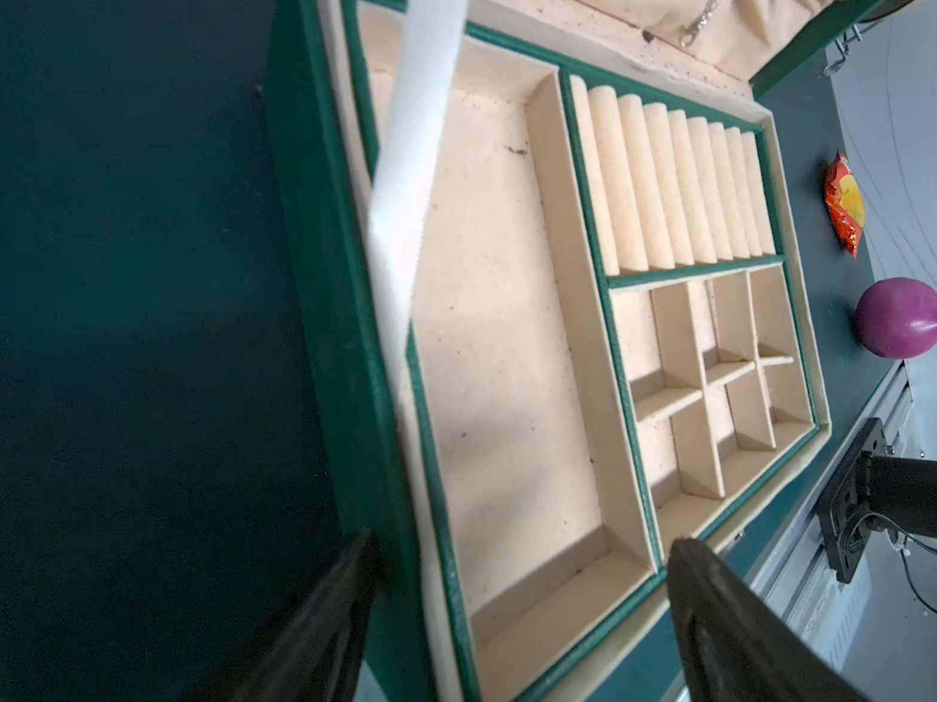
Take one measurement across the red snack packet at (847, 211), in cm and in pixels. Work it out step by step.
True size ≈ 9.1 cm
Opposite edges: (832, 163), (858, 244)
Size in pixels = sqrt((858 - 832)^2 + (244 - 163)^2) = 85 px
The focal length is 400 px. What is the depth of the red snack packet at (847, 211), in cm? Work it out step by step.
Depth = focal length * true size / size in pixels = 400 * 9.1 / 85 = 42.8 cm
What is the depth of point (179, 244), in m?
0.105
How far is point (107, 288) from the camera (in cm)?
9.6
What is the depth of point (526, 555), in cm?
11.6
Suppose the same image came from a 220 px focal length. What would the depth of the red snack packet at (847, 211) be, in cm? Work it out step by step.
Depth = focal length * true size / size in pixels = 220 * 9.1 / 85 = 23.6 cm
